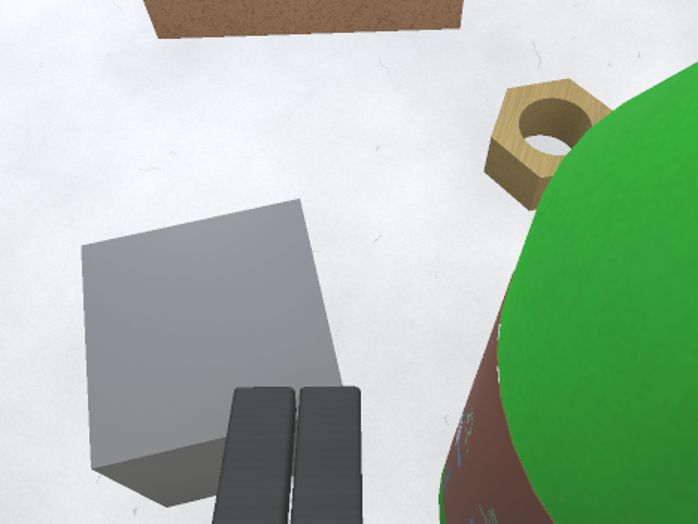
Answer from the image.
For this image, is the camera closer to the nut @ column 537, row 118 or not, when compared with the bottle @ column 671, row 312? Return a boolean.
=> false
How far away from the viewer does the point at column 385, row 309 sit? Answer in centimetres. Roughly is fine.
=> I'd say 19 cm.
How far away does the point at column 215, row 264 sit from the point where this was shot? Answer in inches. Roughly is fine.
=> 6 in or so.
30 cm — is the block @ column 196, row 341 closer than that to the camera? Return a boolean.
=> true
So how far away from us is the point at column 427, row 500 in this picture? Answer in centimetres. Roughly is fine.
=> It's 16 cm away.
